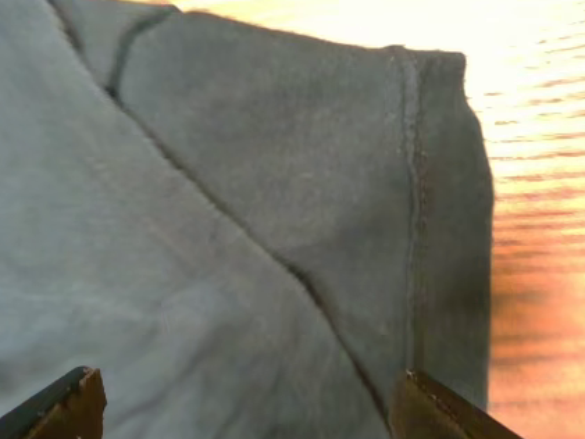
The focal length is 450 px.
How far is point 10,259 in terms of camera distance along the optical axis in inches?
6.54

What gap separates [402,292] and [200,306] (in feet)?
0.207

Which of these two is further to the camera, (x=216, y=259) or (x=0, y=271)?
(x=0, y=271)

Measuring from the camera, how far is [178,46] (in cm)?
14.8

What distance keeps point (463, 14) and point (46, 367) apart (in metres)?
0.181

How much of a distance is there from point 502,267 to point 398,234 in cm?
2.7

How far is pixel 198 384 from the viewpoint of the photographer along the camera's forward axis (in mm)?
145

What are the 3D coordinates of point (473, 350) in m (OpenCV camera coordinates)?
(0.047, 0.035, 0.124)

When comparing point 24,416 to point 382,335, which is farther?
point 382,335

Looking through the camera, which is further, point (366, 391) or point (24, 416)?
point (366, 391)

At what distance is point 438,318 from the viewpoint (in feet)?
0.414

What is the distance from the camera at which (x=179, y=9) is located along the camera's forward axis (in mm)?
147

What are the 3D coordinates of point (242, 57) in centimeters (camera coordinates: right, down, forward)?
(-1.6, -5.1, 14.2)

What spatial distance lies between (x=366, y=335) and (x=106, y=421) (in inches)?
3.90

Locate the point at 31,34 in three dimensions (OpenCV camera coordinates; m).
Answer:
(-0.100, -0.072, 0.164)

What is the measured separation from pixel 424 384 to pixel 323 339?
5.2 cm

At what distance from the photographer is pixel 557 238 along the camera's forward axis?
0.392ft

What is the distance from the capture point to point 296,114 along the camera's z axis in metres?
0.137

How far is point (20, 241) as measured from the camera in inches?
6.49

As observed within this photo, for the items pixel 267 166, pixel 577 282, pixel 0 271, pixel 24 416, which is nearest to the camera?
pixel 24 416

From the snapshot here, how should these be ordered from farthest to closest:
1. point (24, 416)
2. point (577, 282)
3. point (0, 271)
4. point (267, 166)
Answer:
1. point (0, 271)
2. point (267, 166)
3. point (577, 282)
4. point (24, 416)

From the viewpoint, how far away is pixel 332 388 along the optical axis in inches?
5.27

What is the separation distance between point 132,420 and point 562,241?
0.469 feet
